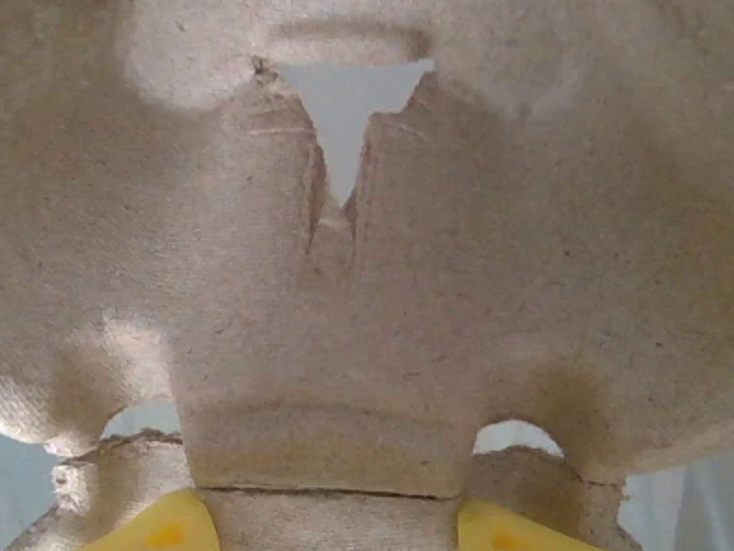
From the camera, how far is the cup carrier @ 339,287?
93 millimetres from the camera.
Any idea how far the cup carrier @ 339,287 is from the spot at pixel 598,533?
Just about 46 millimetres.
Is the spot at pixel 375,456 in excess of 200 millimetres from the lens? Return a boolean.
False
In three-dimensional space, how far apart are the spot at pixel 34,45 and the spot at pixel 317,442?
Somewhere around 60 millimetres.
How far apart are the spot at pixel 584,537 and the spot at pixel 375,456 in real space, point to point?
Straight line: 31 millimetres.
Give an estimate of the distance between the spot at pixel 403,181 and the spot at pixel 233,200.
Looks like 22 millimetres.
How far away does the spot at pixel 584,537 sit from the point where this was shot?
Roughly 96 millimetres from the viewpoint.
